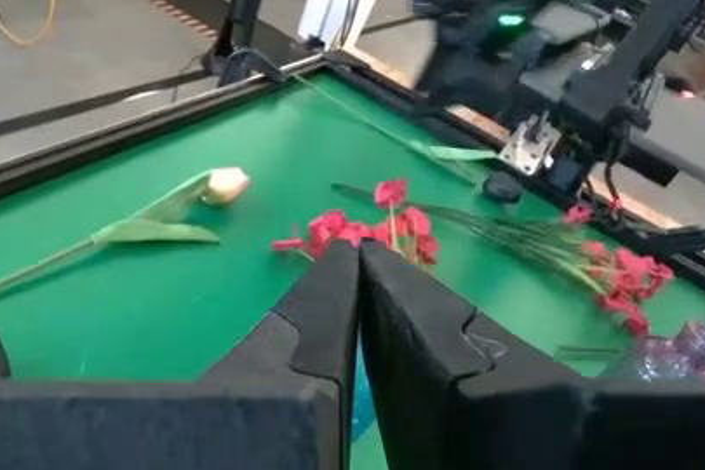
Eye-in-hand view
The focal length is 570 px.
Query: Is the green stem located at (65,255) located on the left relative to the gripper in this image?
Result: yes
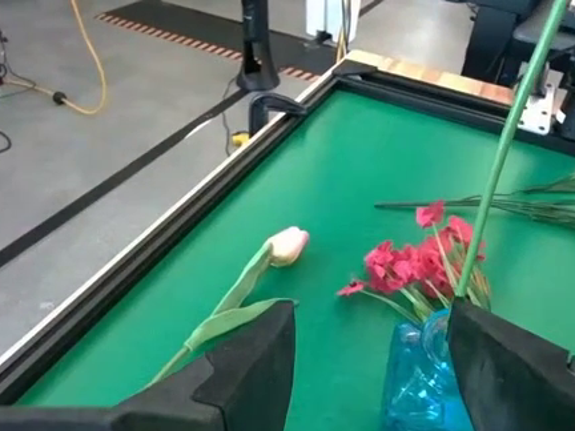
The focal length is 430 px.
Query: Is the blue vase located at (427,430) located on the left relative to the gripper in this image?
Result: no
